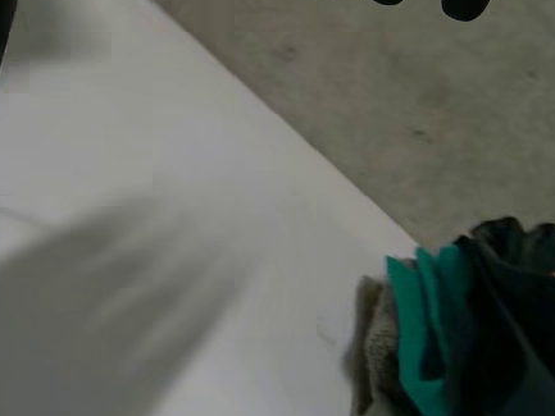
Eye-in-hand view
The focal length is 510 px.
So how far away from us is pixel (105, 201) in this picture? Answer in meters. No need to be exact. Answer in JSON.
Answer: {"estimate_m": 0.28}
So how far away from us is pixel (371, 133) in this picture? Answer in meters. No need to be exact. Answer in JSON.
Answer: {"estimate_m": 0.69}
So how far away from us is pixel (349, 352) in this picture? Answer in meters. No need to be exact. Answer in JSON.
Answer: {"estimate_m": 0.36}
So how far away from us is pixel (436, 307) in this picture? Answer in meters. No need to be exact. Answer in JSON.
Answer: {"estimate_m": 0.34}
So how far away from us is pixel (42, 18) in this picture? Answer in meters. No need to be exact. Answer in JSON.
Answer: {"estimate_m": 0.39}
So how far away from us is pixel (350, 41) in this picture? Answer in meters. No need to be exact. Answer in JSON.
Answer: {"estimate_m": 0.65}
